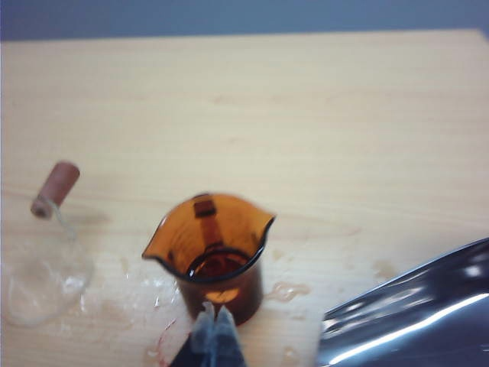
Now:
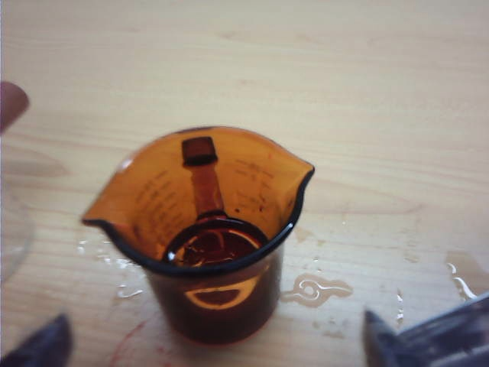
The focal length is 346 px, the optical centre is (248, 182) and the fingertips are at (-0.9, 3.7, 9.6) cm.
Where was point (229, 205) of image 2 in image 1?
[225, 239]
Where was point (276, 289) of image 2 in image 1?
[260, 291]
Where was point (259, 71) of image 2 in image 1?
[243, 131]
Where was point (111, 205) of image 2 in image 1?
[157, 245]
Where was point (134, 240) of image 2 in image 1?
[170, 264]
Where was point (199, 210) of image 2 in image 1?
[206, 243]
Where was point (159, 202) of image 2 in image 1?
[182, 241]
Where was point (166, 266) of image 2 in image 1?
[190, 278]
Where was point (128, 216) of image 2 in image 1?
[166, 251]
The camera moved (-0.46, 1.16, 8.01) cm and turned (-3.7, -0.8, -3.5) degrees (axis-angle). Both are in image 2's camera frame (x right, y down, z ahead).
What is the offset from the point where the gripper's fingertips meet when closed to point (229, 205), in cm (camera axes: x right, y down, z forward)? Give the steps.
Match in image 1: (225, 239)
Lens distortion: small
Corrected for the turn = (225, 239) rotated by (3.7, 0.8, 3.5) degrees = (227, 215)
Parallax in y = 215 - 205 = 10 px
Pixels from centre = 215 - 182 = 33 px
Depth = (focal length * move down - pixels from centre * move ahead) / parallax = (346 * 1.16 - 33 * 8.01) / 10 = (401.36 - 264.33) / 10 = 137.03 / 10 = 13.7 cm
Right of the camera = (x - centre x) * depth / focal length = (229 - 248) * 13.7 / 346 = -0.8 cm
Down from the camera = (y - centre y) * depth / focal length = (205 - 182) * 13.7 / 346 = 0.9 cm
Offset = (right, down, depth) - fingertips = (-0.8, 0.9, 13.7) - (-0.9, 3.7, 9.6) = (0.1, -2.8, 4.1) cm
If I closed now, would that point be between the fingertips? no
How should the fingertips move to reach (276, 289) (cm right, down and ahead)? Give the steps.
Match in image 1: (260, 291)
Lens distortion: small
Corrected for the turn = (260, 291) rotated by (3.7, 0.8, 3.5) degrees = (259, 268)
Parallax in y = 268 - 289 = -21 px
Pixels from centre = 268 - 182 = 86 px
Depth = (focal length * move down - pixels from centre * move ahead) / parallax = (346 * 1.16 - 86 * 8.01) / (-21) = (401.36 - 688.86) / (-21) = -287.5 / (-21) = 13.7 cm
Right of the camera = (x - centre x) * depth / focal length = (276 - 248) * 13.7 / 346 = 1.1 cm
Down from the camera = (y - centre y) * depth / focal length = (289 - 182) * 13.7 / 346 = 4.2 cm
Offset = (right, down, depth) - fingertips = (1.1, 4.2, 13.7) - (-0.9, 3.7, 9.6) = (2.0, 0.5, 4.1) cm
If I closed now, would that point be between the fingertips? no
